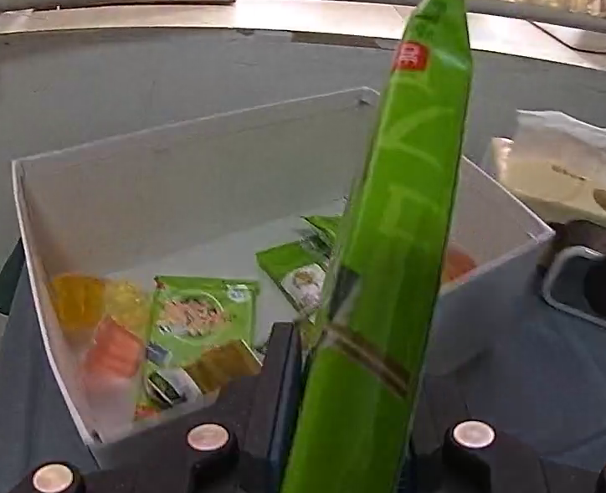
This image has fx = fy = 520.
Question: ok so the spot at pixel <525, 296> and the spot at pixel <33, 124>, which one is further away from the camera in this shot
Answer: The spot at pixel <33, 124> is further.

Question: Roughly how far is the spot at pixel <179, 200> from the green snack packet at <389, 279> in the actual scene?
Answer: Around 13.0 inches, point to point.

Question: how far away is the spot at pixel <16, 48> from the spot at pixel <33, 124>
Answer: Somewhere around 3.4 inches.

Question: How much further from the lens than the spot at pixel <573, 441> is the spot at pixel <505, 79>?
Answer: By about 8.8 inches.

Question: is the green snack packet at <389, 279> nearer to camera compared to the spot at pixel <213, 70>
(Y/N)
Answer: Y.

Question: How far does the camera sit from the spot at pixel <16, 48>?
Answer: That's 17.2 inches.

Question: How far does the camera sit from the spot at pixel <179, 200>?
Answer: Roughly 14.9 inches from the viewpoint.

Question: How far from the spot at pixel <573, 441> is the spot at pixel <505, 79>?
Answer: Best guess: 15.9 inches.

